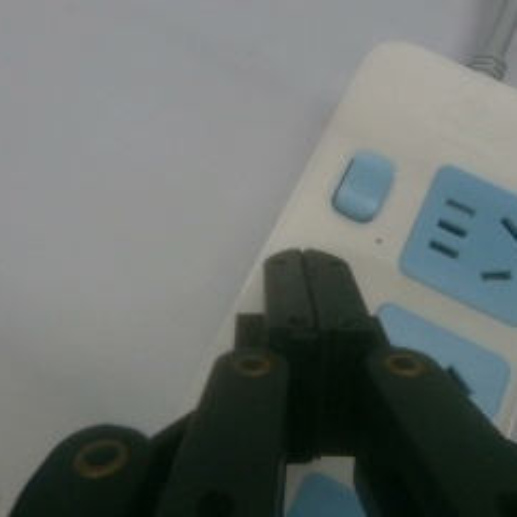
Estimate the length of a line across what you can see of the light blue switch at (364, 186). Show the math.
Real size ≈ 1.1 cm
Edge pixels: (345, 176), (383, 196)
Apparent size = √((383 − 345)² + (196 − 176)²) = 43 px
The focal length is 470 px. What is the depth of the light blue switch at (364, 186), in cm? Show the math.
Depth = focal length × real size / apparent size = 470 × 1.1 / 43 = 12.0 cm
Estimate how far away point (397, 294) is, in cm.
11.7
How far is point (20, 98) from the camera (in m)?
0.162
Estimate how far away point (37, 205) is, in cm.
15.2
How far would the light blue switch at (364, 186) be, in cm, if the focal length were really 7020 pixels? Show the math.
Depth = focal length × real size / apparent size = 7020 × 1.1 / 43 = 179.6 cm
